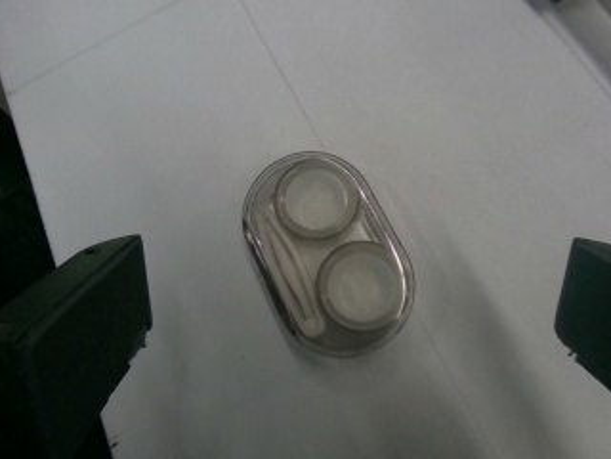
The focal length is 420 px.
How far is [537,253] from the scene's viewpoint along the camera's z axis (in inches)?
5.09

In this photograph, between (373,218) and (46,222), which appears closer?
(373,218)

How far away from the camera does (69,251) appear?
0.156m

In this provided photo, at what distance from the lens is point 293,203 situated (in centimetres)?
12.8

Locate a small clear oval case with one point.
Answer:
(325, 253)

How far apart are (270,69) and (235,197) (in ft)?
0.172

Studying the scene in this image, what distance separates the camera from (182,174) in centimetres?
15.6

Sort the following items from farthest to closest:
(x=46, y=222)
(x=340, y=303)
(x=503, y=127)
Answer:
(x=46, y=222) > (x=503, y=127) > (x=340, y=303)

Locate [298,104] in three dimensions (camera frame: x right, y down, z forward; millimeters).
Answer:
(-2, -47, 155)

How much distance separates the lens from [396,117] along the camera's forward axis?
0.484ft

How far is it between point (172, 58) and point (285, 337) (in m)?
0.119

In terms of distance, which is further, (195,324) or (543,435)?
(195,324)

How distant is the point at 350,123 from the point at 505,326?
0.279ft

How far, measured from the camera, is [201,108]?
161 mm

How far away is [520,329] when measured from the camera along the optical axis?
0.411 ft

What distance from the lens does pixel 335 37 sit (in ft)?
0.521

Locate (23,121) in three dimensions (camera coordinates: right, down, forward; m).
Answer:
(-0.117, -0.045, 0.174)

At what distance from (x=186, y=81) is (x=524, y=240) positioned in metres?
0.137
